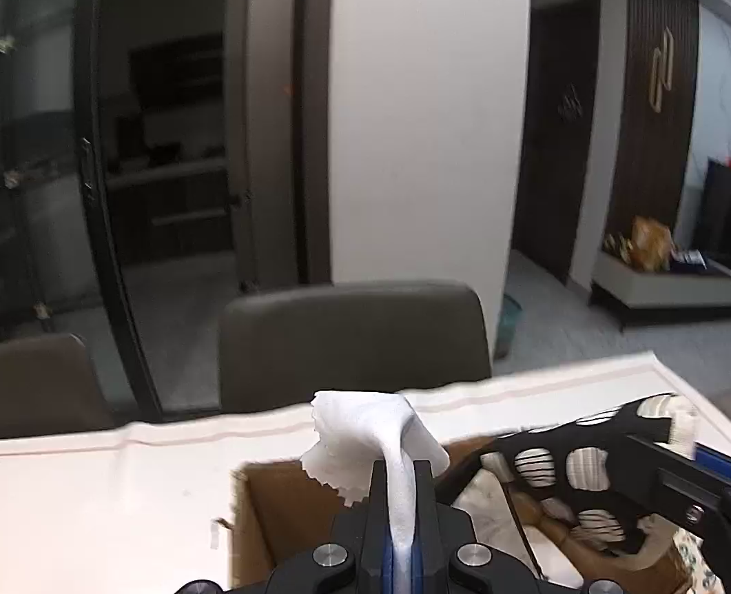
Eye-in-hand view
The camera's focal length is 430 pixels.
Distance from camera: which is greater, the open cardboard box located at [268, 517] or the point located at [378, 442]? The open cardboard box.
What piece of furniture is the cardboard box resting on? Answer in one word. Table
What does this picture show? A gripper holds a white cloth above a cardboard box on a table, with chairs, a glass door and a hallway behind it.
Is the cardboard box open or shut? The cardboard box is open.
